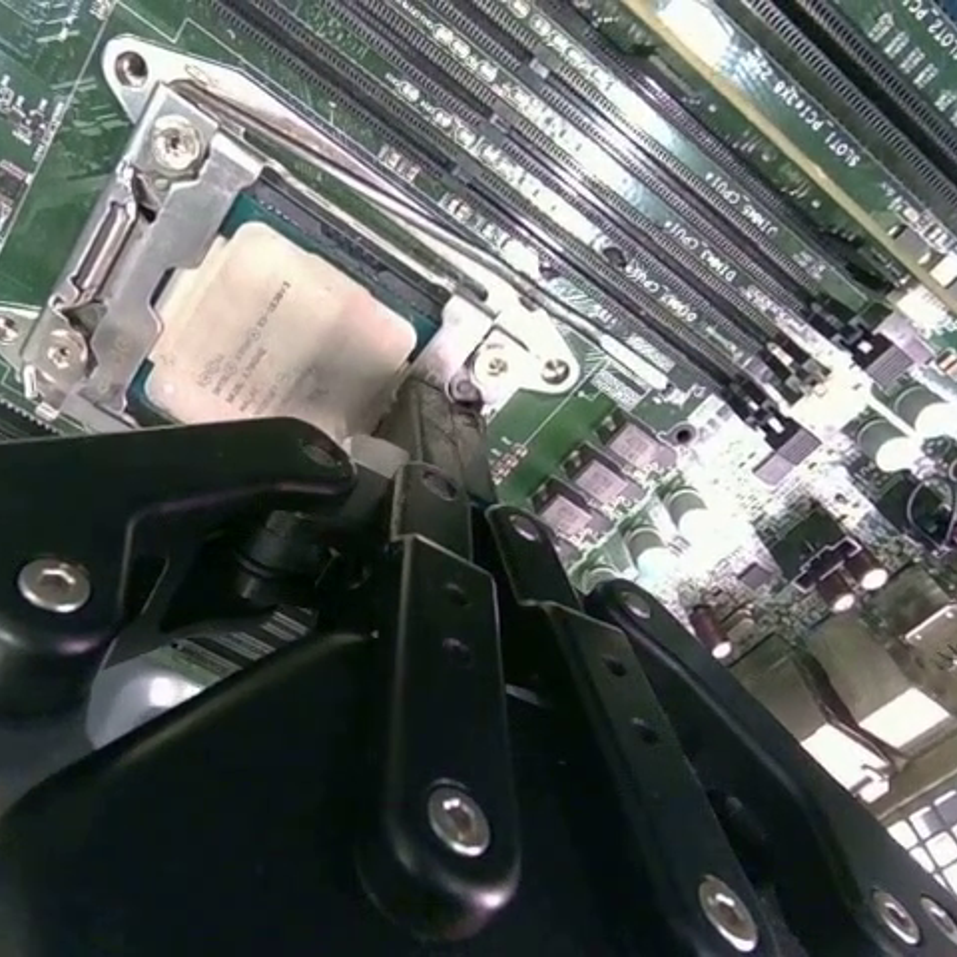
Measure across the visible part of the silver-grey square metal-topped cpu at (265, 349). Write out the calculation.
Physical span ≈ 4.5 cm
Edge pixels: (174, 295), (378, 417)
Span in pixels = √((378 - 174)² + (417 - 295)²) = 238 px
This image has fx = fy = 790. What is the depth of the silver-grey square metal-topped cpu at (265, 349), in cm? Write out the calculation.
Depth = focal length · physical span / span in pixels = 790 · 4.5 / 238 = 14.9 cm
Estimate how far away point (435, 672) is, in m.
0.078
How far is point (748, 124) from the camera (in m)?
0.135
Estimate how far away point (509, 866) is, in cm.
6.2
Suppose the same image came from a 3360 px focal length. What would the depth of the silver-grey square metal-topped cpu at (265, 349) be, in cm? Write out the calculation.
Depth = focal length · physical span / span in pixels = 3360 · 4.5 / 238 = 63.5 cm
